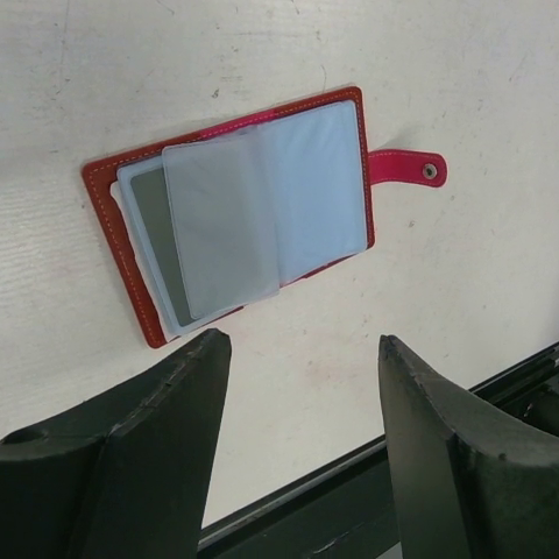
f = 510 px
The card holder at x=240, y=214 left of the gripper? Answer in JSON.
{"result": true}
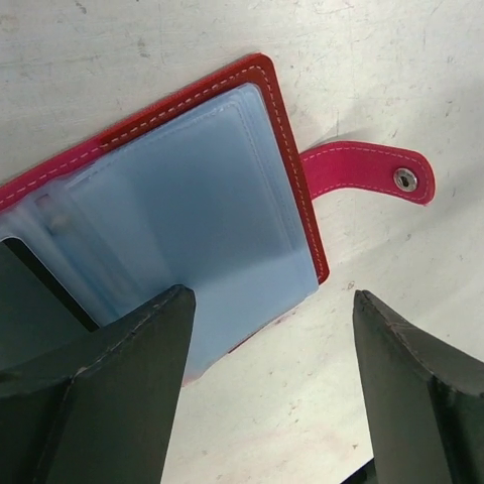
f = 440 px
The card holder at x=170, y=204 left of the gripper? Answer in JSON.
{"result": true}
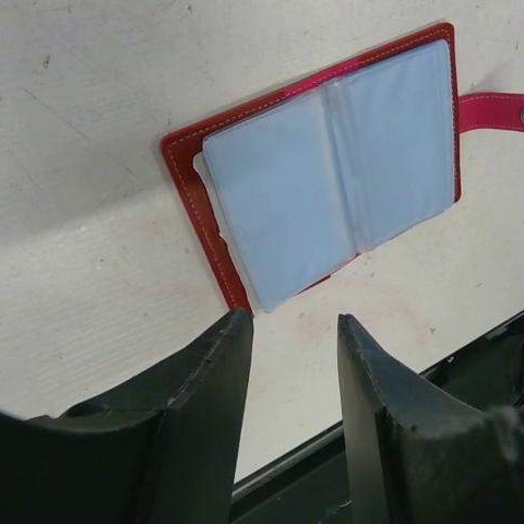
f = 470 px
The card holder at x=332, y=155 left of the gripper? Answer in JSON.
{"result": false}
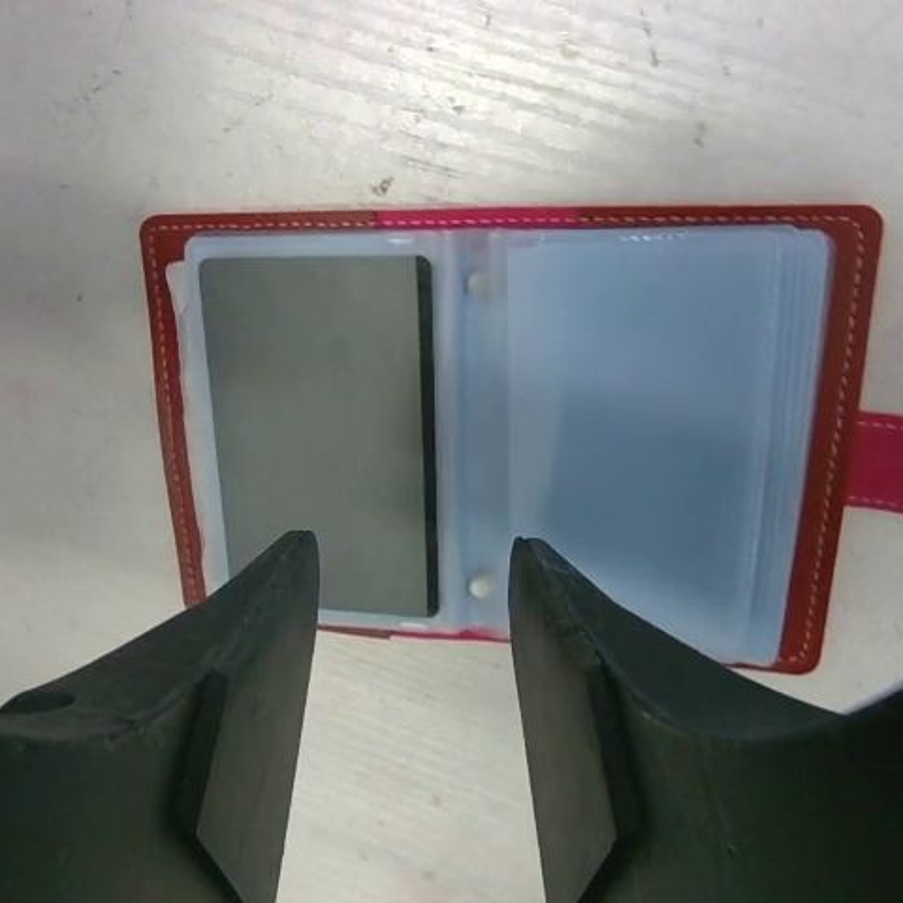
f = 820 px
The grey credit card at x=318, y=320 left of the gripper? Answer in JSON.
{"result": true}
